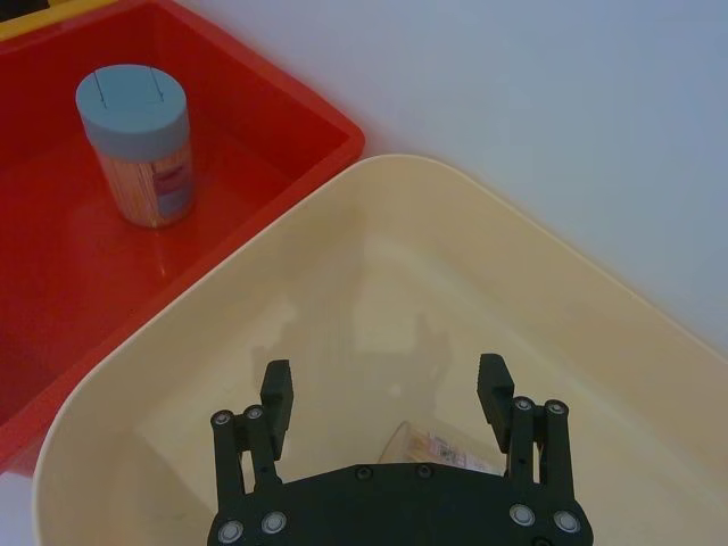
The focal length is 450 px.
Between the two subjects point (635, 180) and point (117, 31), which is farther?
point (117, 31)

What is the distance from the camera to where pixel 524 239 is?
24.7 cm

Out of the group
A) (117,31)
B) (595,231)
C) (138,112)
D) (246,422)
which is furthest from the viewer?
(117,31)

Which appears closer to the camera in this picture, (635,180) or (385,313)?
(635,180)

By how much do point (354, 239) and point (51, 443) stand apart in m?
0.188

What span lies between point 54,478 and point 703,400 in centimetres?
30.7

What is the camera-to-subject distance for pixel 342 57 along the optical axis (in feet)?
0.883

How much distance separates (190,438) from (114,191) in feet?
0.457

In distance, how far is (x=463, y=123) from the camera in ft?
0.832

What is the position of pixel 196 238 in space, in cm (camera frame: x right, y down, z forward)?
(-10.4, -2.1, 27.3)

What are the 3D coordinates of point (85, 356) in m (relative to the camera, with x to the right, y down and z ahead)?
(-0.102, 0.030, 0.161)

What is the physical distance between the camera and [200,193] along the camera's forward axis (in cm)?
28.7

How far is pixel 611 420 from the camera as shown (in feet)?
0.873

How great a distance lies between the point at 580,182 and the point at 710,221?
0.194 ft

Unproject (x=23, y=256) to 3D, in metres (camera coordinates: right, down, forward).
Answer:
(-0.191, -0.009, 0.246)

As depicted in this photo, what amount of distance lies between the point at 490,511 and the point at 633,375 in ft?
0.696

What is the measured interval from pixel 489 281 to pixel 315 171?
0.409 feet

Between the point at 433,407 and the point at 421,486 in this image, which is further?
the point at 433,407

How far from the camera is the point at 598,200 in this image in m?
0.231

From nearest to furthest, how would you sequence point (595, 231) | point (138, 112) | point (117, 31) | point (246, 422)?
point (246, 422), point (138, 112), point (595, 231), point (117, 31)

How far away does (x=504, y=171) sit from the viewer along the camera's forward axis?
0.255 metres

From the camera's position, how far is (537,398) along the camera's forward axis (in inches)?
10.60

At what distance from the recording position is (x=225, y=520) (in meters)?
0.101
